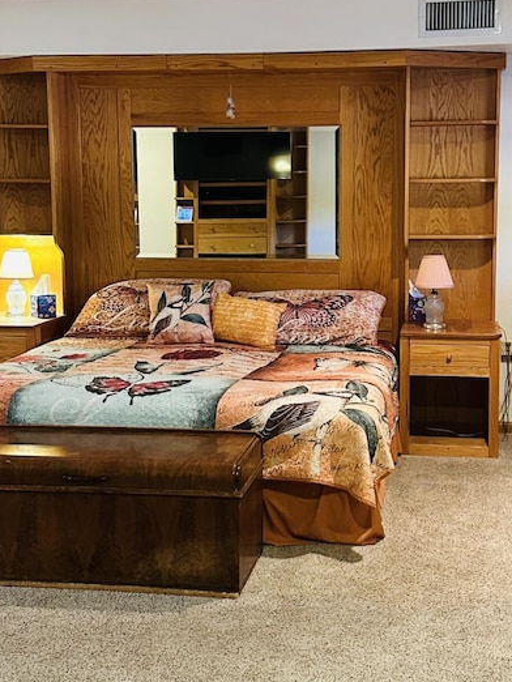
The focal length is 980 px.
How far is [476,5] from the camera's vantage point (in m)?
4.96

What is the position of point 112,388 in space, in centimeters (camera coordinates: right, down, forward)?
(-60, 20, 418)

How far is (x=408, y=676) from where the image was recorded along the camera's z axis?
2.91 m

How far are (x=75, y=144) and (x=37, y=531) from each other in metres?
2.99

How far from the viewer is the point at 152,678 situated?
2926 millimetres

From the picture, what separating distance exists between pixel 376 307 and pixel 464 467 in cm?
100

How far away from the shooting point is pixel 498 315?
5.66 meters

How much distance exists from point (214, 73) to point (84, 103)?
0.84 m

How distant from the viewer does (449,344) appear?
5103mm

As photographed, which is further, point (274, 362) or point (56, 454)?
point (274, 362)

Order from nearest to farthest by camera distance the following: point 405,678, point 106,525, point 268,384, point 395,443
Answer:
point 405,678
point 106,525
point 268,384
point 395,443

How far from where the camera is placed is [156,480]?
11.3 ft

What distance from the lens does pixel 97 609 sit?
11.2 feet

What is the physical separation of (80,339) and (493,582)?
2.73 m

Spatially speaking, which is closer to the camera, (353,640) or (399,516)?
(353,640)

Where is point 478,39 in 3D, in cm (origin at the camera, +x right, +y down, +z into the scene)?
(116, -157, 500)

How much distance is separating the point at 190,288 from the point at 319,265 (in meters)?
0.81

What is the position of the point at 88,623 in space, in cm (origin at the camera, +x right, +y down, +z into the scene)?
(-55, 93, 329)

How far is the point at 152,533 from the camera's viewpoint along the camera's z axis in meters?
3.48

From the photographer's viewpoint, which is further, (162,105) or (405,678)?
(162,105)

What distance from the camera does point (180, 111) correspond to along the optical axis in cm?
576

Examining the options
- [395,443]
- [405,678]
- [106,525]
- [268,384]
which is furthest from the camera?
[395,443]

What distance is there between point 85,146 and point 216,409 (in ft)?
8.41
